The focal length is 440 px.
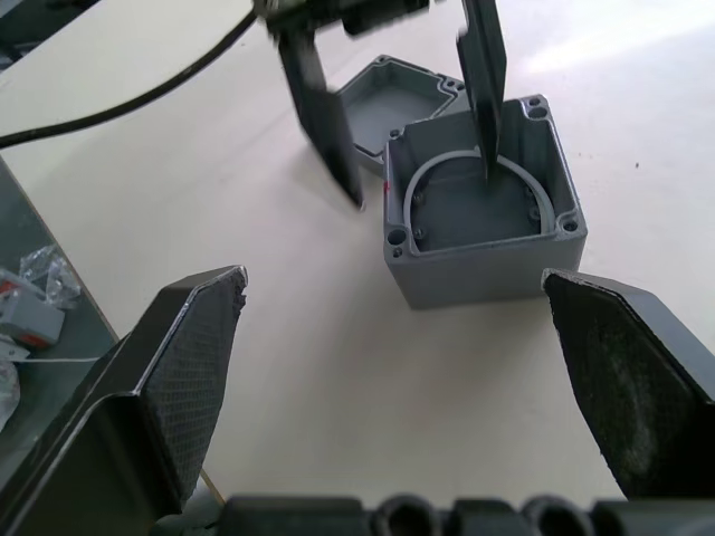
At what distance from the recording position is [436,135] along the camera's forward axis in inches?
7.98

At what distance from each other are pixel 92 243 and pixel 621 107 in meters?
0.337

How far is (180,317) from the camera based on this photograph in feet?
0.233

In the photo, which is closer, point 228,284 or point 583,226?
point 228,284

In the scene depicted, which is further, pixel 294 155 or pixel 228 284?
pixel 294 155

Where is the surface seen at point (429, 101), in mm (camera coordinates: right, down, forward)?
(44, -99, 266)

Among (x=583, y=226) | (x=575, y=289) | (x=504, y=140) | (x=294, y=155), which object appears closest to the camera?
(x=575, y=289)

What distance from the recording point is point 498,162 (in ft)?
0.666

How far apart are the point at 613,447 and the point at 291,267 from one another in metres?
0.180

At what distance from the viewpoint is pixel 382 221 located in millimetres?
232

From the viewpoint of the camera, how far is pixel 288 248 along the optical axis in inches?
9.55

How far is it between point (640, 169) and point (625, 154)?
1.0 centimetres

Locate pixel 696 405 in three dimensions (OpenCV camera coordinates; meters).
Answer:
(0.046, 0.019, 0.059)

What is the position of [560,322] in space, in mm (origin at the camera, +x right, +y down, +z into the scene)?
(46, 13, 98)

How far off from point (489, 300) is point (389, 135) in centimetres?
8.5

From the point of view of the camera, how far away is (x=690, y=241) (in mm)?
172

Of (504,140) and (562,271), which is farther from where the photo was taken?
(504,140)

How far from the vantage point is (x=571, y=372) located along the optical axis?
0.300ft

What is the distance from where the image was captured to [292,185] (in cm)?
27.1

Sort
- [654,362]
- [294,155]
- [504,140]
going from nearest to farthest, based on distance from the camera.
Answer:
[654,362] < [504,140] < [294,155]

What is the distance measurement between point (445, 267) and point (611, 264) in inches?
2.84

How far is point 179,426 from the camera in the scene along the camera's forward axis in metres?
0.067

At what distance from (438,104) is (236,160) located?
0.140m
